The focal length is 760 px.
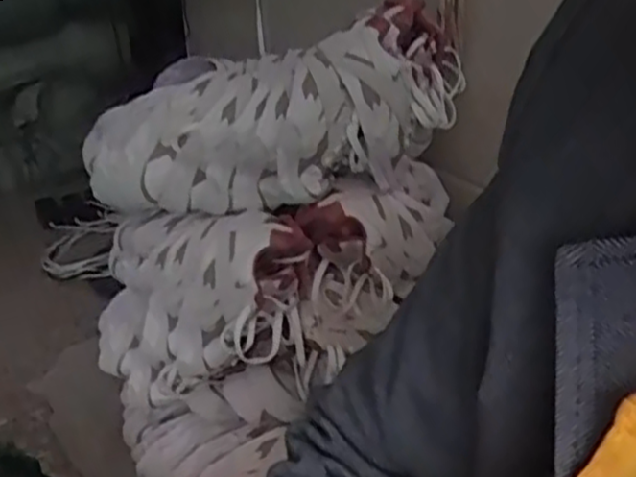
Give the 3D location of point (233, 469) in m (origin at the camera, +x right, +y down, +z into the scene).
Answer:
(-0.097, 0.266, 0.874)

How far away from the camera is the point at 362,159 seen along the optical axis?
739 mm

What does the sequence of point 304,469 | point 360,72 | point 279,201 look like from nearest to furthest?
point 304,469, point 360,72, point 279,201

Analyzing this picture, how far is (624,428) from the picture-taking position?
0.21 m

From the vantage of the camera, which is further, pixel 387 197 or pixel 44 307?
pixel 44 307

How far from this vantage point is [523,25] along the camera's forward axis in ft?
2.72

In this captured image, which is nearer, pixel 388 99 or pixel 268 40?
pixel 388 99

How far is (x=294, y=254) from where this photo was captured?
0.79 m

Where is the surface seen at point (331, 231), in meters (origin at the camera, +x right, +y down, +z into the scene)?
(0.014, -0.007, 0.779)

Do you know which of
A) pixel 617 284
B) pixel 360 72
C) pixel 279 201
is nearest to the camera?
pixel 617 284

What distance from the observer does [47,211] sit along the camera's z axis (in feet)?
3.57

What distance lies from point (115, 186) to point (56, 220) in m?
0.42

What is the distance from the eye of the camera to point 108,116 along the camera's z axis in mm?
695

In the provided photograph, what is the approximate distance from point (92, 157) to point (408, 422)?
48.1cm

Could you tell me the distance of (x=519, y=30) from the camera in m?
0.83

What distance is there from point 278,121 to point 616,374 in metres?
0.51

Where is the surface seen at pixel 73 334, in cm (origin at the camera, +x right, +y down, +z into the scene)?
(-36.9, 14.5, 114.3)

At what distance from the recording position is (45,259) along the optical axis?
1.11 meters

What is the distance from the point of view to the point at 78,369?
3.374ft

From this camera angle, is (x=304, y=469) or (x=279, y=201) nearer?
(x=304, y=469)

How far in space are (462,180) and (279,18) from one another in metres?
0.38

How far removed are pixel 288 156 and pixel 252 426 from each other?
0.35m

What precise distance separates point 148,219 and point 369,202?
0.24 meters
